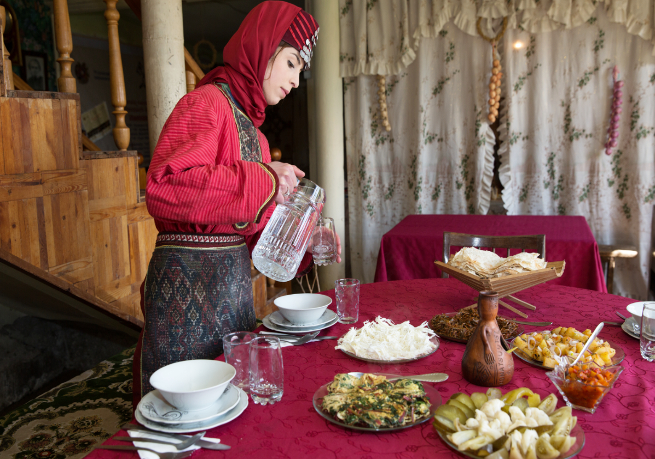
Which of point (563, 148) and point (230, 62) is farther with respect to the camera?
point (563, 148)

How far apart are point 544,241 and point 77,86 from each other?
574 cm

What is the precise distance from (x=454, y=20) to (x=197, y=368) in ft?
12.2

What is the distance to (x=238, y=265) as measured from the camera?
1413 millimetres

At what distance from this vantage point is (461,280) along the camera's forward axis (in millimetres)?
1563

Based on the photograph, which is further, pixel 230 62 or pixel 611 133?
pixel 611 133

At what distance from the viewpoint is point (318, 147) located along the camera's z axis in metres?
4.23

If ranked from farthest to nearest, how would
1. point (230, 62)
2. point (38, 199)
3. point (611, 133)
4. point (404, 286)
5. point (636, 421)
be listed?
1. point (611, 133)
2. point (38, 199)
3. point (404, 286)
4. point (230, 62)
5. point (636, 421)

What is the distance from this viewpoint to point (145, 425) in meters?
0.87

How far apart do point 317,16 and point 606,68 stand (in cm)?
225

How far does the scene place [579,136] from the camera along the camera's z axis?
3.78 meters

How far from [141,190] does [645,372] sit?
282 centimetres

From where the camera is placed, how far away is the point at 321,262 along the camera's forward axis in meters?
1.45

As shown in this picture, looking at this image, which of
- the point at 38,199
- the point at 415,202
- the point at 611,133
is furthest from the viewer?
the point at 415,202

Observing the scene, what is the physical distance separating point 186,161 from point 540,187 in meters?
3.40

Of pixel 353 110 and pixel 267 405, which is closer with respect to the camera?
pixel 267 405

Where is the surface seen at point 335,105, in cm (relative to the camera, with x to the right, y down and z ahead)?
(7, -105, 423)

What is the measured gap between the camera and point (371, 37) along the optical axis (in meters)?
4.25

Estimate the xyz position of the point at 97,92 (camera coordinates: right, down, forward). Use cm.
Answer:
(-286, -171, 625)

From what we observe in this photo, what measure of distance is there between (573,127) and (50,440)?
12.6 ft

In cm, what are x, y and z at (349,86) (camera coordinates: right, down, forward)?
(20, -127, 448)

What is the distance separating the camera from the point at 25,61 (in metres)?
5.28

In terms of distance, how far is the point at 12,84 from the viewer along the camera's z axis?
2262 millimetres
